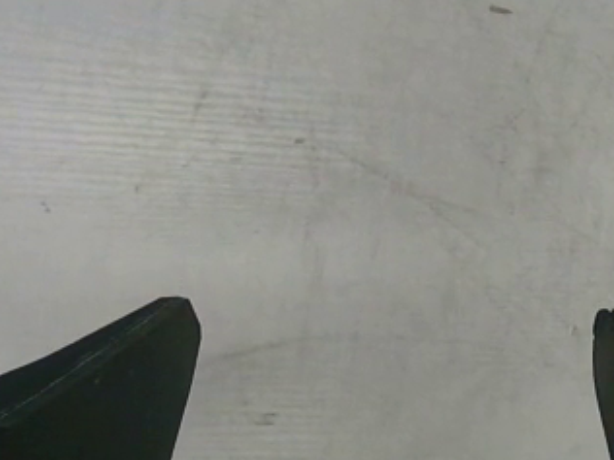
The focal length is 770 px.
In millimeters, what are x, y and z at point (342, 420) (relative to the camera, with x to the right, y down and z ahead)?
(18, 91, 367)

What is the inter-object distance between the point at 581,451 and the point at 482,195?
5.81 inches

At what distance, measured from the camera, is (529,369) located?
384 millimetres

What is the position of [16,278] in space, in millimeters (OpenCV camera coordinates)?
(-122, 21, 343)

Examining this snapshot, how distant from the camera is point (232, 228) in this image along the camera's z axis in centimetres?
35.8

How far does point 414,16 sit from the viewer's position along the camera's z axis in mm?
371

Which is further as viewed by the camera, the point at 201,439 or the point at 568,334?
the point at 568,334

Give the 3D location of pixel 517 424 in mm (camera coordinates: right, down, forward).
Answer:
(109, 100, 383)

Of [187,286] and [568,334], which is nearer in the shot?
[187,286]

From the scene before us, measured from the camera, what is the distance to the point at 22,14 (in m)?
0.34

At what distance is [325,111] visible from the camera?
364 millimetres

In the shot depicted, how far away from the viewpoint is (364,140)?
1.206 ft

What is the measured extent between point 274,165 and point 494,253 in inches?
4.65

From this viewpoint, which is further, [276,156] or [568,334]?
[568,334]

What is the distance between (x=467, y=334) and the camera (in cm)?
37.7

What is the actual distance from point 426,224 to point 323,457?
0.12 meters

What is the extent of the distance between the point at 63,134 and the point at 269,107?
8.9 centimetres

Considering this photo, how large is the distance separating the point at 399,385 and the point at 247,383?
7.3 cm

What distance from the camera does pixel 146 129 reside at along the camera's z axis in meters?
0.35

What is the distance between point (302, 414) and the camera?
36.4cm

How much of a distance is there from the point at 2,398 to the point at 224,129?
26.5 cm
